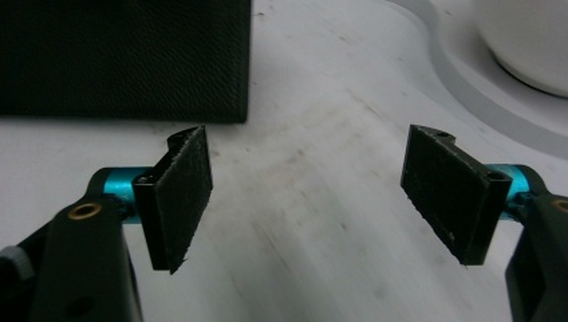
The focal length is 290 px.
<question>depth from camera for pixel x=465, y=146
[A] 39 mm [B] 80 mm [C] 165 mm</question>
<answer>C</answer>
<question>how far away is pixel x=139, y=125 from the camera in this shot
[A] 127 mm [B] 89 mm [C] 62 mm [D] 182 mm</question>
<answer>D</answer>
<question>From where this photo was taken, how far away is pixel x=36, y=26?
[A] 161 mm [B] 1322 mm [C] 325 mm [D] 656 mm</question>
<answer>A</answer>
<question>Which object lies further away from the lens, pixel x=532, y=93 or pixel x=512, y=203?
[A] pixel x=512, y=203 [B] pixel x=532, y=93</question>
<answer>B</answer>
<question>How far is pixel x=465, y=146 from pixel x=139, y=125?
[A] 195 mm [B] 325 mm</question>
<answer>A</answer>
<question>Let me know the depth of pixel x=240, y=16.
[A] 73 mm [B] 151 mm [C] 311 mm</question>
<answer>B</answer>
